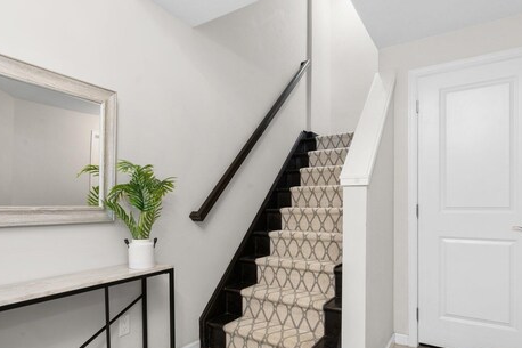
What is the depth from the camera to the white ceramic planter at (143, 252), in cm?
186.8
